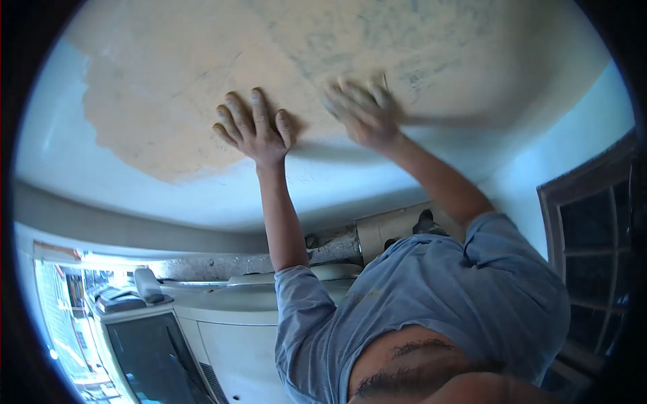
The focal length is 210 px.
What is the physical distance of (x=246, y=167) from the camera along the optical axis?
426 mm

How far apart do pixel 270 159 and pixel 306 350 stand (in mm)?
305

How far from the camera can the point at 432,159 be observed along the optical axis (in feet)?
1.098

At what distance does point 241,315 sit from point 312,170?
70.7 cm

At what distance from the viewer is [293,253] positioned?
1.315ft

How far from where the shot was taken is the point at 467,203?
31.8cm

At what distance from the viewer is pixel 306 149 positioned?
1.361 ft

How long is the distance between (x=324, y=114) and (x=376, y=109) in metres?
0.082

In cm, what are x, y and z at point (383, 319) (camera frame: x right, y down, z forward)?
(6.9, 15.1, 23.0)

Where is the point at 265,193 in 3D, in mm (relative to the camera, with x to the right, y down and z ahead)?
(-122, -16, 379)

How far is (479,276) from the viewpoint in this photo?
18.6cm

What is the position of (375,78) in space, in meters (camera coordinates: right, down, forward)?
(0.063, -0.173, 0.245)

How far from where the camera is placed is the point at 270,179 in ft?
1.185

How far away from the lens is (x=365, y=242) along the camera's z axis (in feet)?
4.901

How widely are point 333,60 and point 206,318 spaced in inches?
42.73

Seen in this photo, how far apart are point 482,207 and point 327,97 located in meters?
0.330

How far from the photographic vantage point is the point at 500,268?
172mm
